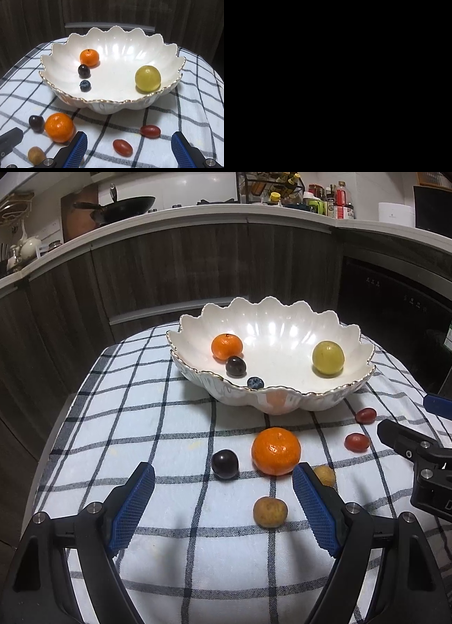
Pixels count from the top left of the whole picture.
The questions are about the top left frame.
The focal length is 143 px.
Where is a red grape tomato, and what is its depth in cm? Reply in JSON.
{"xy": [122, 147], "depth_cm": 17.8}
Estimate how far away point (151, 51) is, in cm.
33.7
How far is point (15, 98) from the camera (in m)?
0.239
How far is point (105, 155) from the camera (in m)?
0.181
